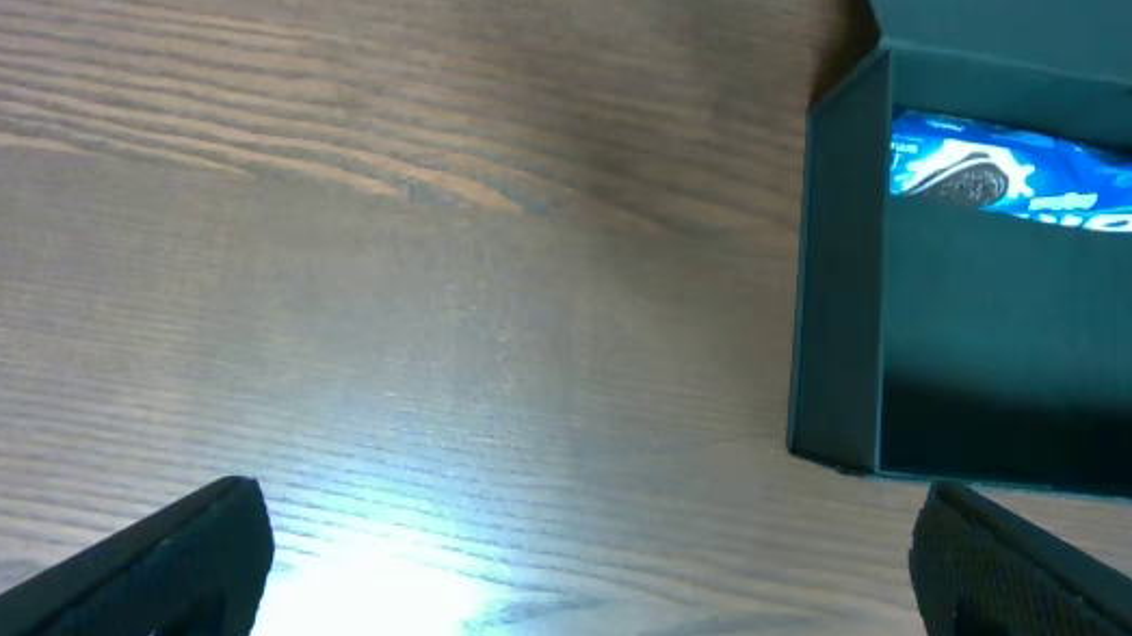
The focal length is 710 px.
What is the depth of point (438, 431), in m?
0.337
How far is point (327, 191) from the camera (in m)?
0.348
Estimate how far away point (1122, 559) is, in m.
0.359
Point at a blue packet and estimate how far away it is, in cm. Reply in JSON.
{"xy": [977, 165], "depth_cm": 32.9}
